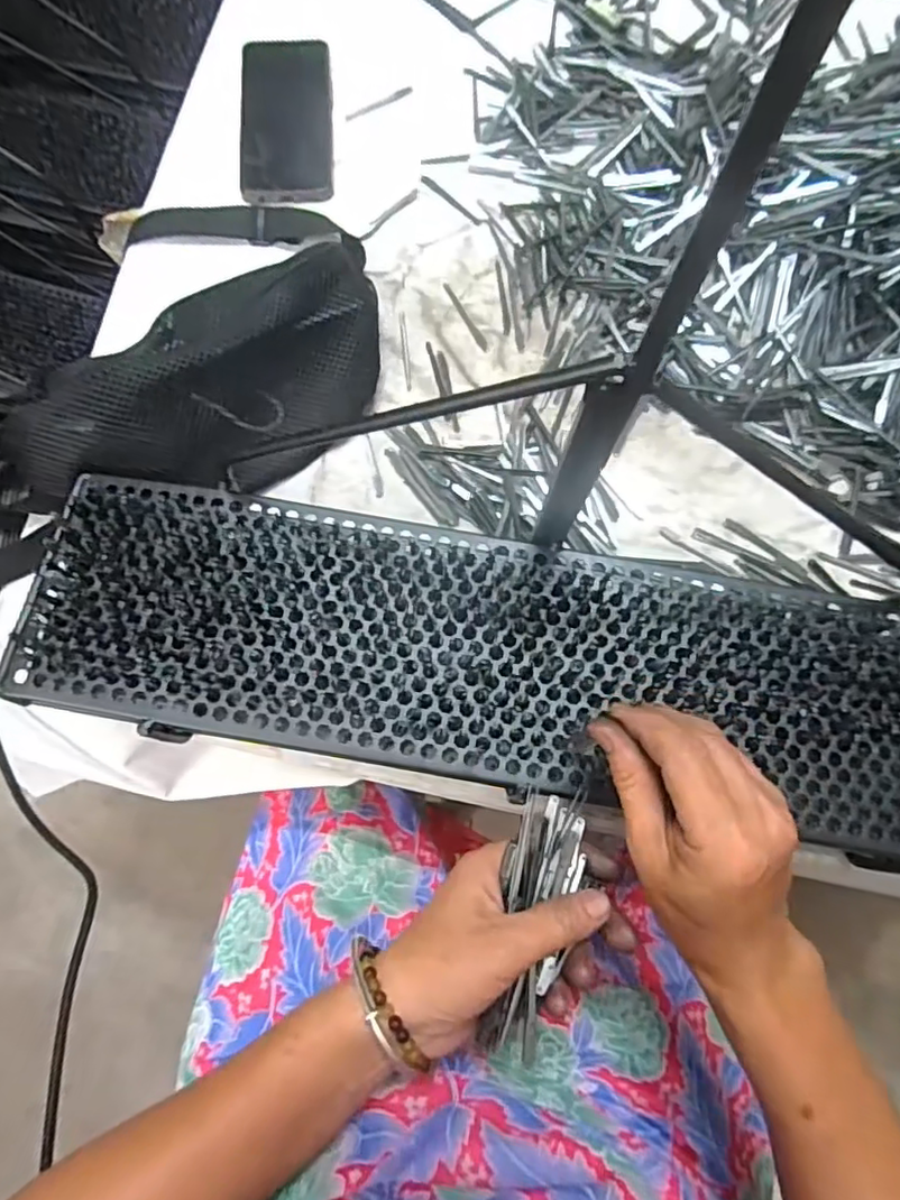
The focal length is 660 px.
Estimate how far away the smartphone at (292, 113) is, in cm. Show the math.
Opposite edges: (287, 41), (286, 204)
Actual span across the line of sight: about 13.6 cm
Span in the image = sqrt((287 - 286)^2 + (204 - 41)^2) = 163 px
Depth = focal length * actual span / span in the image = 660 * 13.6 / 163 = 55.1 cm
